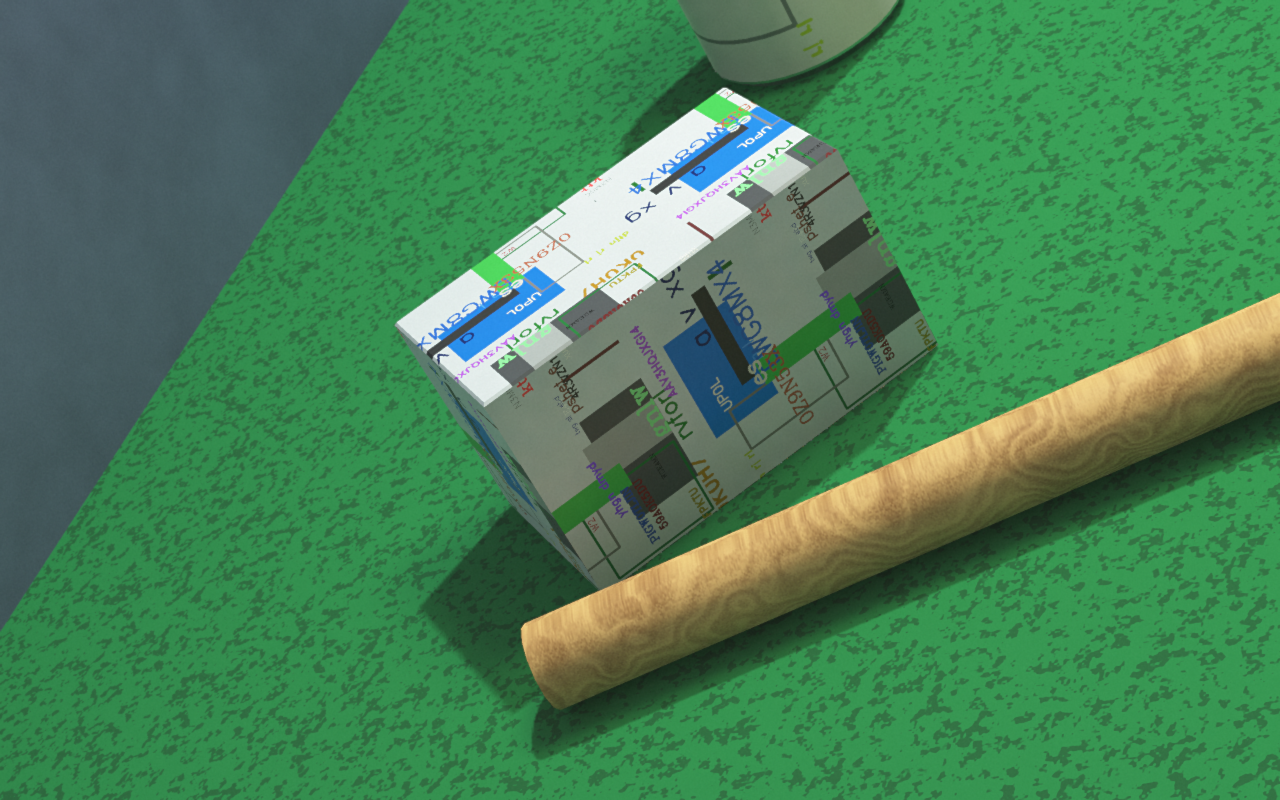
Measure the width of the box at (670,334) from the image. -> 13.5 cm.
